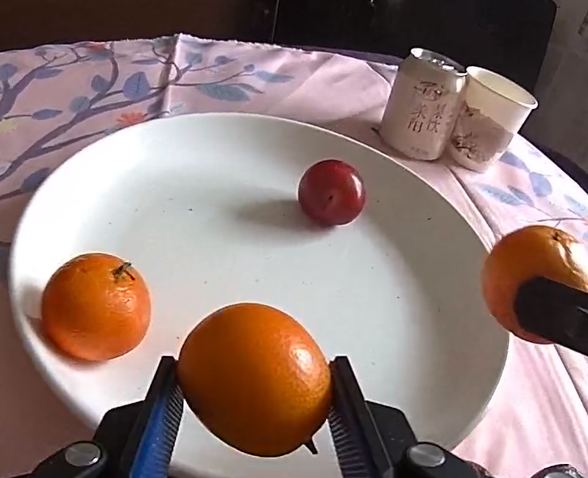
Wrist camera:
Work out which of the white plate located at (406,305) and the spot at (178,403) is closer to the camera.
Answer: the spot at (178,403)
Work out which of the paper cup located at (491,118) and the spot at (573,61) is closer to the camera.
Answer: the paper cup located at (491,118)
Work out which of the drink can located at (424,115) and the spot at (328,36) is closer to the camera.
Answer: the drink can located at (424,115)
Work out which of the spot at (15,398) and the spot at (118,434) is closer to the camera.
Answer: the spot at (118,434)
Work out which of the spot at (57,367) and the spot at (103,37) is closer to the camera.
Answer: the spot at (57,367)
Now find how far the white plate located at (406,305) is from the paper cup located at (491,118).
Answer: approximately 22.0 cm
